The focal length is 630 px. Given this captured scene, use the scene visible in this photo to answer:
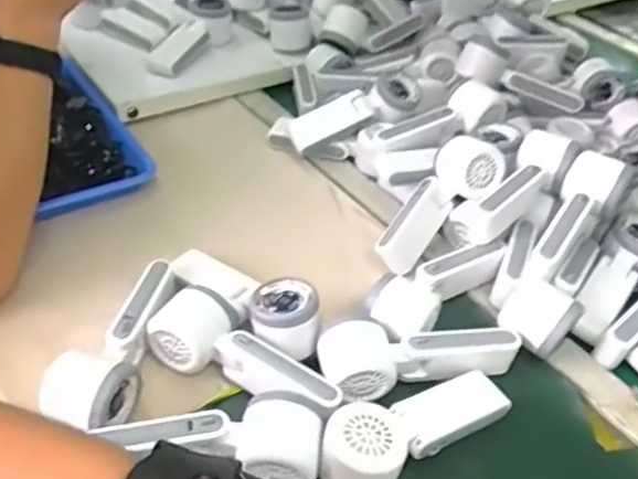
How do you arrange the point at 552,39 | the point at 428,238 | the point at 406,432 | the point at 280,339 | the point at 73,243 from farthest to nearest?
the point at 552,39, the point at 73,243, the point at 428,238, the point at 280,339, the point at 406,432

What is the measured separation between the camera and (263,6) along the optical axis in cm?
101.1

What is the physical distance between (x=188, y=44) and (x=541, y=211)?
559 mm

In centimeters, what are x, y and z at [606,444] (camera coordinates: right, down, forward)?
(23.2, 16.5, 50.7)

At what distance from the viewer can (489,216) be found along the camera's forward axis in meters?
0.60

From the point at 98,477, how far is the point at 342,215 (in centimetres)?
50.6

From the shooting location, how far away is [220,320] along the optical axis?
1.725 ft

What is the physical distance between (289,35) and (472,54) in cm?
28.8

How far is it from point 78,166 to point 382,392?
0.47 meters

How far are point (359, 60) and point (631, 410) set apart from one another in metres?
0.62

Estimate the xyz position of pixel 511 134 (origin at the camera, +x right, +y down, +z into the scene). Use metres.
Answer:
(0.223, -0.122, 0.736)

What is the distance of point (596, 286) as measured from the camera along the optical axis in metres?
0.62

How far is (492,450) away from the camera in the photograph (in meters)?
0.50

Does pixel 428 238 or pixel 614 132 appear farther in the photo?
pixel 614 132

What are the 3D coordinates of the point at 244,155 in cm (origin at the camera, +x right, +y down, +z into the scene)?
(-11.5, -13.0, 97.5)

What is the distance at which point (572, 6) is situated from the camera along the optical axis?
128.5cm

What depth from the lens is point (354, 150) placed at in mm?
791

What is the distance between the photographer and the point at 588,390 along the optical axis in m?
0.55

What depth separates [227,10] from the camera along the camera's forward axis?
0.99 meters

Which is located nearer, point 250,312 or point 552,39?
point 250,312

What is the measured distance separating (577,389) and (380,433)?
209mm

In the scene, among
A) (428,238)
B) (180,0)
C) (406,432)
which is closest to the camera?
(406,432)

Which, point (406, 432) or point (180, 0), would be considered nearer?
point (406, 432)
